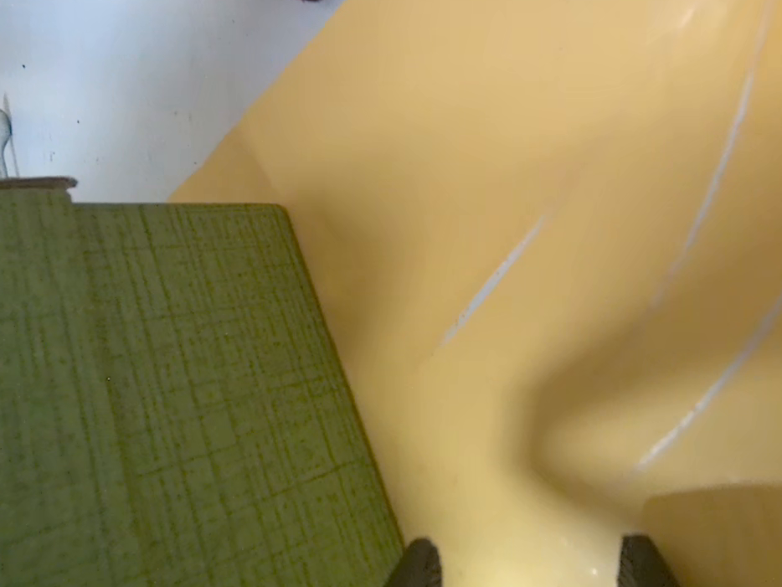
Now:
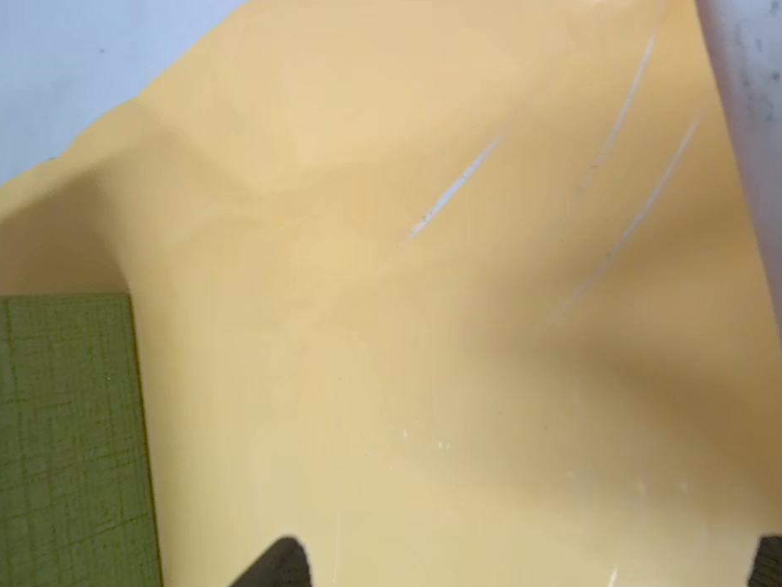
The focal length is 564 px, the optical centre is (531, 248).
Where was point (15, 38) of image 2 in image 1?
[124, 107]
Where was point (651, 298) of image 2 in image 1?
[733, 432]
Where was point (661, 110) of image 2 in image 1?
[730, 150]
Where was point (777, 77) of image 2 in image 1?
out of view
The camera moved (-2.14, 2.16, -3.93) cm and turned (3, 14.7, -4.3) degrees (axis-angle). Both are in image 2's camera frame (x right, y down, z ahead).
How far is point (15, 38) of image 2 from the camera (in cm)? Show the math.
Same point in image 1: (124, 107)
Lens distortion: small, but non-square pixels can throw off triangulation
Depth ≈ 26.3 cm
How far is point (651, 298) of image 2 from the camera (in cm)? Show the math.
Same point in image 1: (733, 432)
Lens distortion: small, but non-square pixels can throw off triangulation
Depth ≈ 12.8 cm
